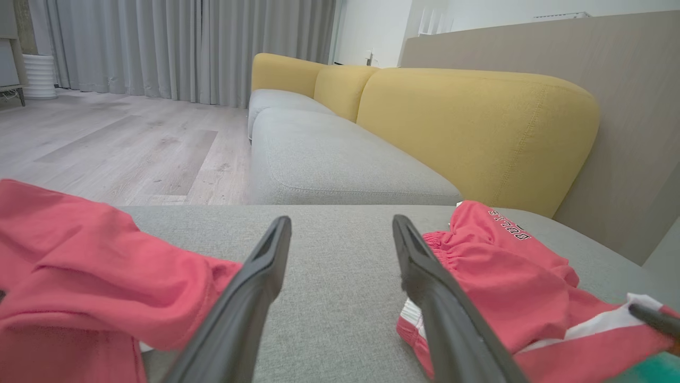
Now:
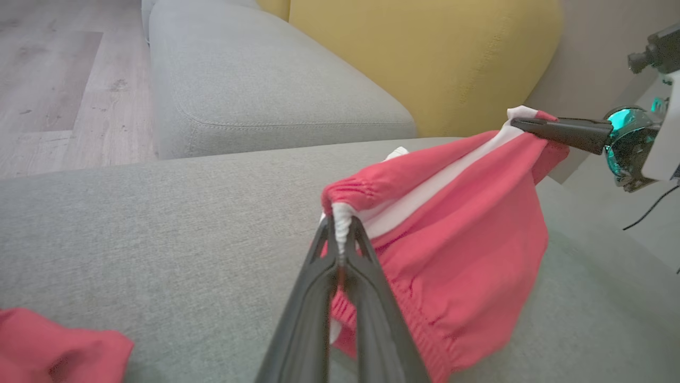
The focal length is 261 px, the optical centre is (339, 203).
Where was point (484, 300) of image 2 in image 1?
[482, 285]
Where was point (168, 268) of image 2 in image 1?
hidden
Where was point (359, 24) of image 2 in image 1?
[412, 121]
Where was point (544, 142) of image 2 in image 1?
moved
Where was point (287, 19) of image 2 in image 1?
[355, 121]
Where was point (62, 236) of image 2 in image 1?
[206, 231]
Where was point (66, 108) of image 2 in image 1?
[185, 181]
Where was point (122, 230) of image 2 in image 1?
[240, 232]
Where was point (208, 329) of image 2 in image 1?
[286, 287]
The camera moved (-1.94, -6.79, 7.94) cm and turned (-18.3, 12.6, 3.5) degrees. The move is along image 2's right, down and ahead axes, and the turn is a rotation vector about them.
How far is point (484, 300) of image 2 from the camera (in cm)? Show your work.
Same point in image 1: (482, 285)
Lens distortion: small
Corrected for the turn = (482, 285) rotated by (18.3, -12.6, -3.5) degrees = (412, 190)
Disparity in y = 190 − 300 = -110 px
Pixels from centre = 190 − 203 = -13 px
Depth = (focal length × move down − pixels from centre × move ahead) ÷ disparity = (261 × (-6.79) − (-13) × 7.94) ÷ (-110) = (-1772.19 − (-103.22)) ÷ (-110) = -1668.97 ÷ (-110) = 15.2 cm
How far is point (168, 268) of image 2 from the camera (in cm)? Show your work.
Same point in image 1: hidden, so can't triangulate
Estimated depth ≈ 16.9 cm
